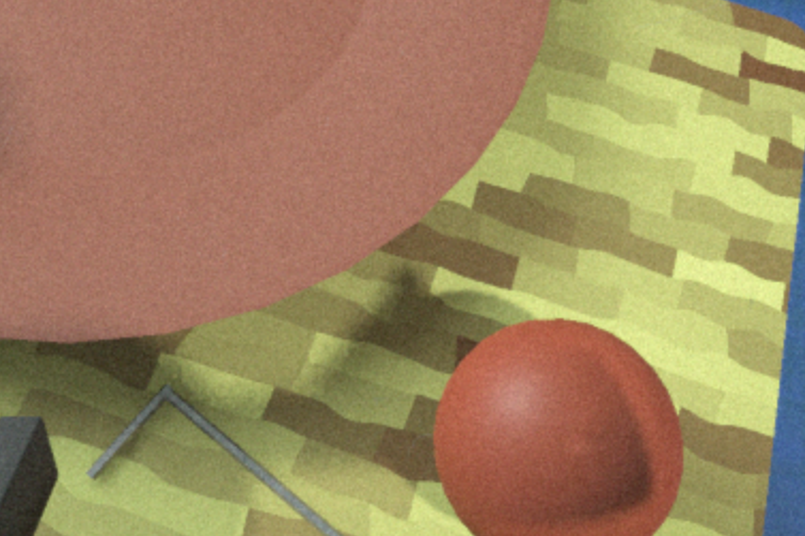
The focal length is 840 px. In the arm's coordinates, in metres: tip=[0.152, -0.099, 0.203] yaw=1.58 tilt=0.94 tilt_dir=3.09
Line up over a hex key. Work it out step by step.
Hex key: pixel (250, 468)
Spot straight below the gripper: (384, 490)
Offset right in the image ≈ -0.034 m
Offset up in the image ≈ 0.005 m
Image right, in the arm's axes = (cos(yaw), sin(yaw)) = (cos(1.58), sin(1.58)) = (-0.009, 1.000)
Image up, in the arm's axes = (-sin(yaw), cos(yaw)) = (-1.000, -0.009)
Move = offset right × image right + offset up × image up = -0.034 × (-0.009, 1.000) + 0.005 × (-1.000, -0.009) = (-0.005, -0.034) m
Goal = tip + move = (0.152, -0.099) + (-0.005, -0.034) = (0.147, -0.133) m
Length of the move = √((-0.005)² + (-0.034)²) = 0.034 m
Already lined up (within 0.02 m)? 0.034 ≥ 0.02, so no
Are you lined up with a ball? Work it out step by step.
Ball: pixel (558, 447)
Spot straight below the gripper: (384, 490)
Offset right in the image ≈ 0.030 m
Offset up in the image ≈ 0.005 m
Image right, in the arm's axes = (cos(yaw), sin(yaw)) = (cos(1.58), sin(1.58)) = (-0.009, 1.000)
Image up, in the arm's axes = (-sin(yaw), cos(yaw)) = (-1.000, -0.009)
Move = offset right × image right + offset up × image up = 0.030 × (-0.009, 1.000) + 0.005 × (-1.000, -0.009) = (-0.005, 0.030) m
Goal = tip + move = (0.152, -0.099) + (-0.005, 0.030) = (0.147, -0.069) m
Length of the move = √((-0.005)² + 0.030²) = 0.030 m
Lined up (within 0.02 m)? 0.030 ≥ 0.02, so no
